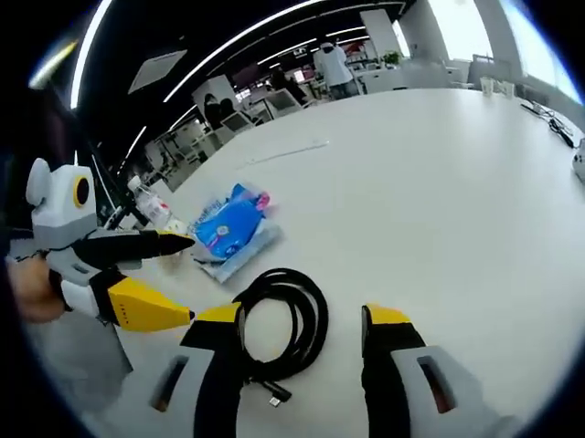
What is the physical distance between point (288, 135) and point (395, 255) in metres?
0.550

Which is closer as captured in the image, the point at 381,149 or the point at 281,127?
the point at 381,149

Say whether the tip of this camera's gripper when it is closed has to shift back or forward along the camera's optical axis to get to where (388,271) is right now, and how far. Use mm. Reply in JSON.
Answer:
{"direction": "forward", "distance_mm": 32}

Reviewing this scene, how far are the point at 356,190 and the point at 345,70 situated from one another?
2542 millimetres

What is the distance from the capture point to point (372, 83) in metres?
2.129

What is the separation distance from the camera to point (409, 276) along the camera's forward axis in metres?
0.146

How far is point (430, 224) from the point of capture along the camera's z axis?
0.564ft

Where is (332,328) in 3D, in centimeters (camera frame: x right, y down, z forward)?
(2.6, 8.9, 14.2)

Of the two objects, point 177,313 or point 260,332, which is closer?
point 177,313

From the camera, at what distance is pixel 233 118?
8.055 ft

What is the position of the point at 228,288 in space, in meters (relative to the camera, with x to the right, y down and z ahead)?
(-0.089, 0.083, 0.216)

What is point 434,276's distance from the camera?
0.440 ft

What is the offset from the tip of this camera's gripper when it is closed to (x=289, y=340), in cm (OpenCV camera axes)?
(-2.2, 5.0, 1.8)

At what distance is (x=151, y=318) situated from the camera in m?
0.066

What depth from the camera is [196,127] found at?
4447 mm

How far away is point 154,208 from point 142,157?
220.67 inches

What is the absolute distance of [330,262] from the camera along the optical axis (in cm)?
19.2

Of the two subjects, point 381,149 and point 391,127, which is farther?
point 391,127

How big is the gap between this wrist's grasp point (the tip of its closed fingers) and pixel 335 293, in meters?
0.044

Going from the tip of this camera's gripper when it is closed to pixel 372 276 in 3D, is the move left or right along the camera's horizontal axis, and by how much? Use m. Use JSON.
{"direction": "right", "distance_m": 0.053}

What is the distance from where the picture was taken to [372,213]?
216mm

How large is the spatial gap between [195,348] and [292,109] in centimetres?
291.5

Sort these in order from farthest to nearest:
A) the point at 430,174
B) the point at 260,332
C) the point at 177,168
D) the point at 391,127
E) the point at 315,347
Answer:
the point at 177,168
the point at 391,127
the point at 430,174
the point at 260,332
the point at 315,347

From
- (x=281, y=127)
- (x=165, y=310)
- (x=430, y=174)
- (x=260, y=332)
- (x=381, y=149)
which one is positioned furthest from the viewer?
(x=281, y=127)

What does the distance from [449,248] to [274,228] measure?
202 mm

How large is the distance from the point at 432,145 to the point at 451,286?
26.5cm

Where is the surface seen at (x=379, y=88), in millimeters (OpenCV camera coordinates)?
(1145, -1966, 2149)
